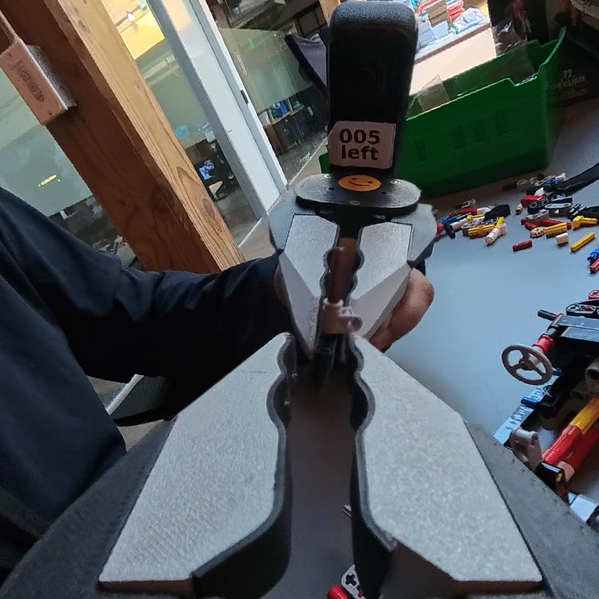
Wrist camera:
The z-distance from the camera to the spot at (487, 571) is 5.7 centimetres.
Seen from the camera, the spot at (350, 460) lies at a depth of 24.9 centimetres.
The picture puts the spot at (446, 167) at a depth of 56.0 centimetres.
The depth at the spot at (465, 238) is 44.8 centimetres.
